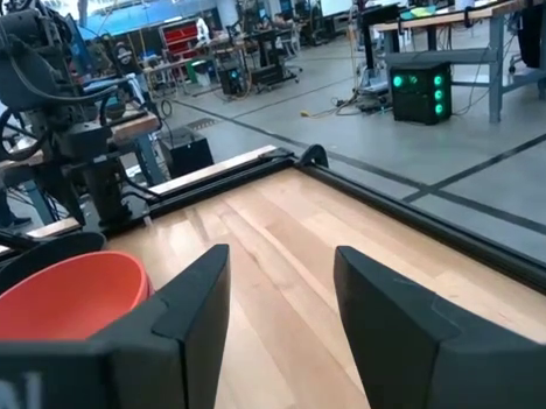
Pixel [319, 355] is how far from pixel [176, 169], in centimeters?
~250.2 cm
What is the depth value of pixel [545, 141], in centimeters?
Estimated at 262.5 cm.
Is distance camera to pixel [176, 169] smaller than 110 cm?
no
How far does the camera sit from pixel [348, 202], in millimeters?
It's roughly 603 mm from the lens.
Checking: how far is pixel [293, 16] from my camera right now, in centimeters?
That's 522.6 cm.
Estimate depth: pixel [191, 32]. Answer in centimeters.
Close to 480.2 cm.
